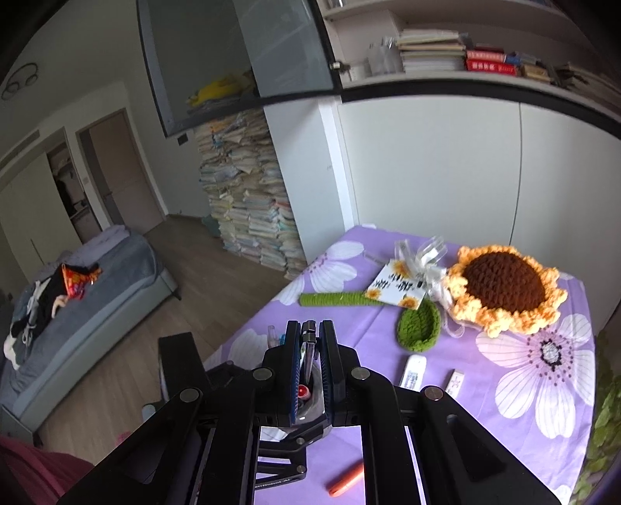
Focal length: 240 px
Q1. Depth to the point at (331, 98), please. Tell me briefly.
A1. Somewhere near 592 millimeters.

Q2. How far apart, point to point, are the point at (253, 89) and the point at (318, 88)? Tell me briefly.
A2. About 214 millimeters apart.

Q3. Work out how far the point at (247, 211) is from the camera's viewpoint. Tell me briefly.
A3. Roughly 1317 millimeters.

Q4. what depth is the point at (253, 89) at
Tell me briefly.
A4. Estimated at 407 millimeters.

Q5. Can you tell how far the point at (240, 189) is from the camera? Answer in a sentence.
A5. The camera is 1253 millimeters from the point at (240, 189).

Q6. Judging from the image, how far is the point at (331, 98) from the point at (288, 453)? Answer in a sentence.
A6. I'd say 792 millimeters.

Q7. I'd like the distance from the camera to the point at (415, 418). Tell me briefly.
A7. Somewhere near 59 millimeters.

